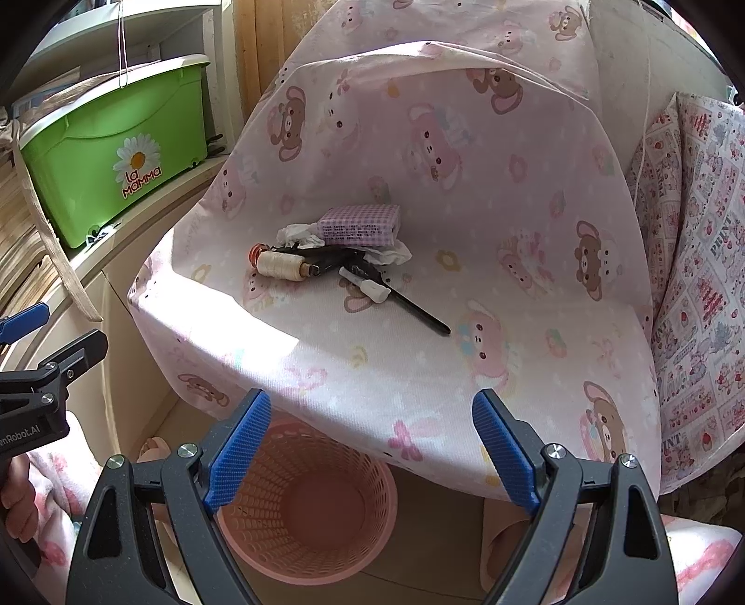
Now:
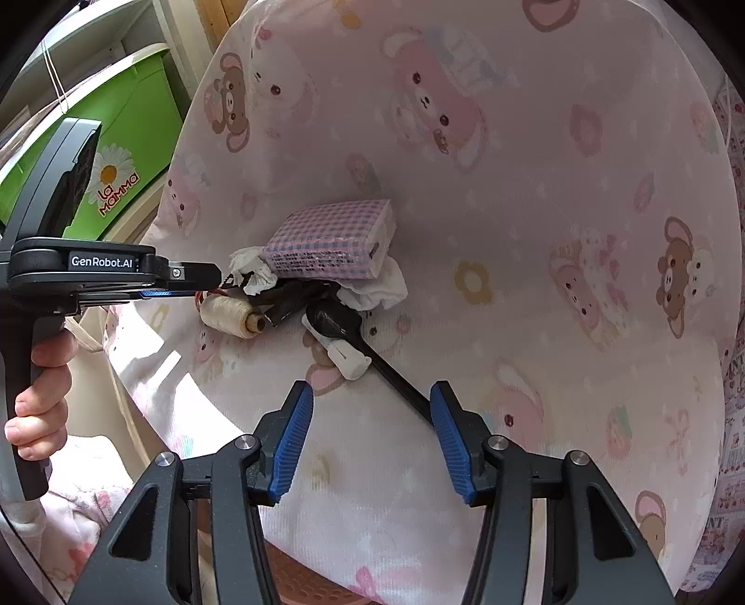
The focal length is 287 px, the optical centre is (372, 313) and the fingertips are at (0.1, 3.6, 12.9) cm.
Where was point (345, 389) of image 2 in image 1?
[372, 308]
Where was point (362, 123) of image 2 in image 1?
[386, 157]
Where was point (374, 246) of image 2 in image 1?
[394, 226]
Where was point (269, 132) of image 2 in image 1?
[324, 151]
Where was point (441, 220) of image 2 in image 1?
[428, 222]
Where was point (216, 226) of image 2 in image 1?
[257, 215]
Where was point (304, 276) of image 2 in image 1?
[343, 243]
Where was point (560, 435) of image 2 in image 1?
[514, 338]
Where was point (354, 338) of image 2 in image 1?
[377, 280]
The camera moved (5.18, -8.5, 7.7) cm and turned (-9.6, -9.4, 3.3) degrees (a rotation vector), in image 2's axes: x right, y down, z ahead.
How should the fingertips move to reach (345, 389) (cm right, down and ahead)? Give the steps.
In image 1: (372, 308)
Lens distortion: small
Without the rotation = (372, 308) rotated by (9.6, 9.4, -3.3) degrees = (418, 257)
Disparity in y = 257 - 389 = -132 px
Pixels from centre = 257 - 313 = -56 px
Depth = (focal length * move down - pixels from centre * move ahead) / disparity = (287 * (-8.5) - (-56) * 7.7) / (-132) = (-2439.5 - (-431.2)) / (-132) = -2008.3 / (-132) = 15.2 cm
Right of the camera = (x - centre x) * depth / focal length = (345 - 372) * 15.2 / 287 = -1.4 cm
Down from the camera = (y - centre y) * depth / focal length = (389 - 313) * 15.2 / 287 = 4.0 cm
Offset = (right, down, depth) - fingertips = (-1.4, 4.0, 15.2) - (0.1, 3.6, 12.9) = (-1.5, 0.4, 2.3) cm
If I closed now, would that point be between the fingertips? no
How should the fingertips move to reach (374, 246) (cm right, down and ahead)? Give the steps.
In image 1: (394, 226)
Lens distortion: small
Without the rotation = (394, 226) rotated by (9.6, 9.4, -3.3) degrees = (439, 164)
Disparity in y = 164 - 246 = -82 px
Pixels from centre = 164 - 313 = -149 px
Depth = (focal length * move down - pixels from centre * move ahead) / disparity = (287 * (-8.5) - (-149) * 7.7) / (-82) = (-2439.5 - (-1147.3)) / (-82) = -1292.2 / (-82) = 15.8 cm
Right of the camera = (x - centre x) * depth / focal length = (374 - 372) * 15.8 / 287 = 0.1 cm
Down from the camera = (y - centre y) * depth / focal length = (246 - 313) * 15.8 / 287 = -3.7 cm
Offset = (right, down, depth) - fingertips = (0.1, -3.7, 15.8) - (0.1, 3.6, 12.9) = (0.0, -7.3, 2.9) cm
If I closed now, would that point be between the fingertips? no
